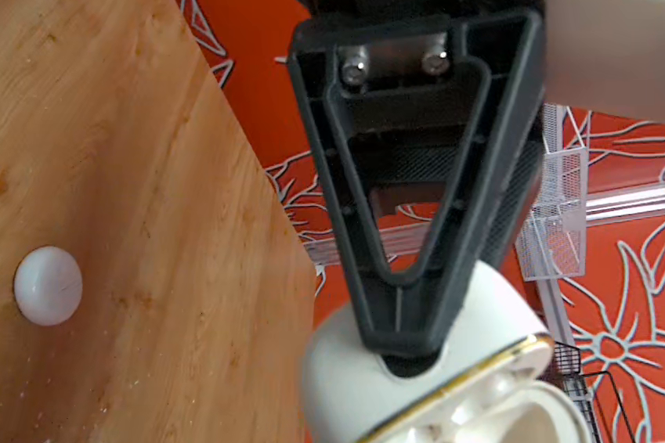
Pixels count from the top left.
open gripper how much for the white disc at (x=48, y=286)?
1.7 in
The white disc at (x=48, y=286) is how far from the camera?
13.7 in
